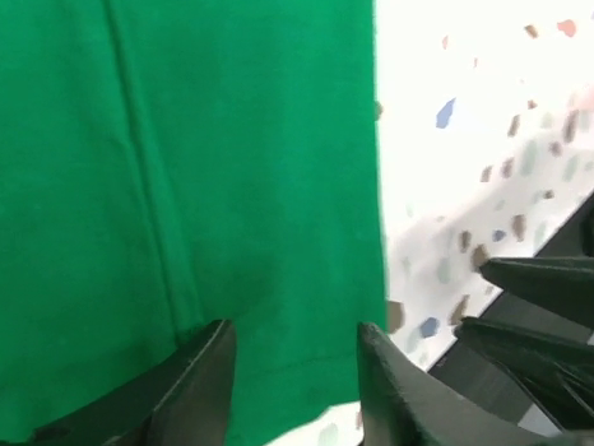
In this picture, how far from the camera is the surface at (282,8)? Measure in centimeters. The depth is 16cm.
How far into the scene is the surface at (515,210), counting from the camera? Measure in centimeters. Its depth is about 28cm.
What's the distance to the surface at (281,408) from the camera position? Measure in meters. Roughly 0.19m.
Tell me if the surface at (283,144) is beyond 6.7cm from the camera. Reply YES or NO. YES
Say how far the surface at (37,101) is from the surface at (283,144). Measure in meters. Just about 0.07m.
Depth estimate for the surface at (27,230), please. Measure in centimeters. It's about 12cm away.
